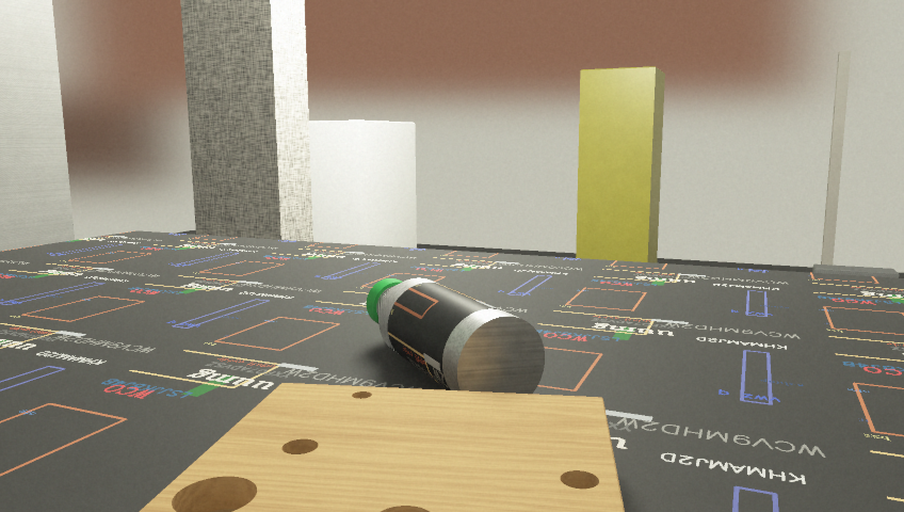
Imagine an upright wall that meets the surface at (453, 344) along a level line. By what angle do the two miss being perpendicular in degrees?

63

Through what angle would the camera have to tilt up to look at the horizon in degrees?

9

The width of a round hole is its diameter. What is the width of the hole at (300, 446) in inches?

0.5

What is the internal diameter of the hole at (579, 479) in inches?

0.4

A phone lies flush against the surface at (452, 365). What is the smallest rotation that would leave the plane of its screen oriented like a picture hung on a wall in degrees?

4

